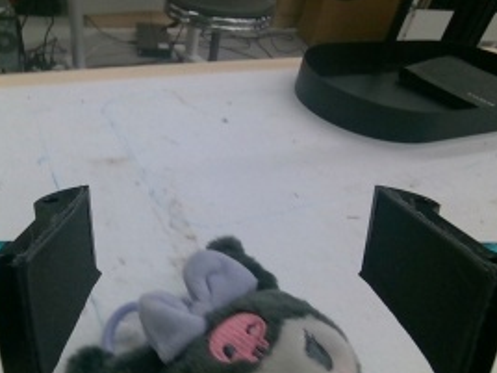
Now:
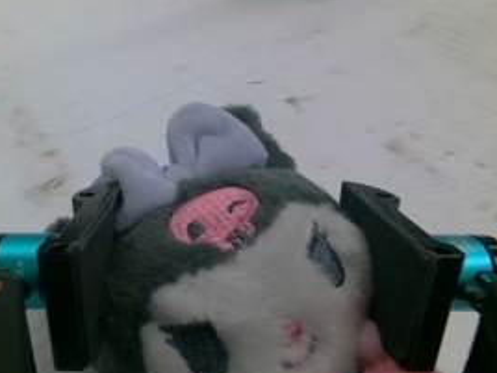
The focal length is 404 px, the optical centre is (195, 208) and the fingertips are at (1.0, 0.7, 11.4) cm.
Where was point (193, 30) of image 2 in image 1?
[307, 166]
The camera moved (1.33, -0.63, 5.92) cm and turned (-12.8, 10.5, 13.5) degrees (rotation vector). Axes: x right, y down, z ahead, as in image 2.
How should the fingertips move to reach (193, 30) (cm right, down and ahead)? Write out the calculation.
In image 1: (307, 166)
Lens distortion: small
Corrected for the turn = (307, 166) rotated by (12.8, -10.5, -13.5) degrees = (211, 57)
Disparity in y = 57 - 30 = 27 px
Pixels from centre = 57 - 208 = -151 px
Depth = (focal length × move down - pixels from centre × move ahead) / disparity = (404 × (-0.63) - (-151) × 5.92) / 27 = (-254.52 - (-893.92)) / 27 = 639.4 / 27 = 23.7 cm
Right of the camera = (x - centre x) × depth / focal length = (193 - 195) × 23.7 / 404 = -0.1 cm
Down from the camera = (y - centre y) × depth / focal length = (30 - 208) × 23.7 / 404 = -10.4 cm
Offset = (right, down, depth) - fingertips = (-0.1, -10.4, 23.7) - (1.0, 0.7, 11.4) = (-1.1, -11.1, 12.3) cm
Is that point where the fingertips would close? no
